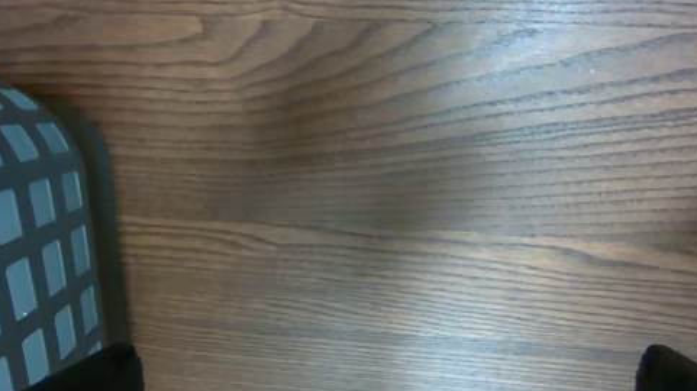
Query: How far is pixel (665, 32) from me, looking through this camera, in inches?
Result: 9.3
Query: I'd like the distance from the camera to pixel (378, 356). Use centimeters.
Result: 31.4
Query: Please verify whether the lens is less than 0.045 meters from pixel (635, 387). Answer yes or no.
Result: no
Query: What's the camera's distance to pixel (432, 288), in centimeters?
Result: 29.5
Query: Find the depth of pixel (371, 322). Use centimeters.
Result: 30.7
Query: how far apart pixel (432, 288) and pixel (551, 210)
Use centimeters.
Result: 8.7
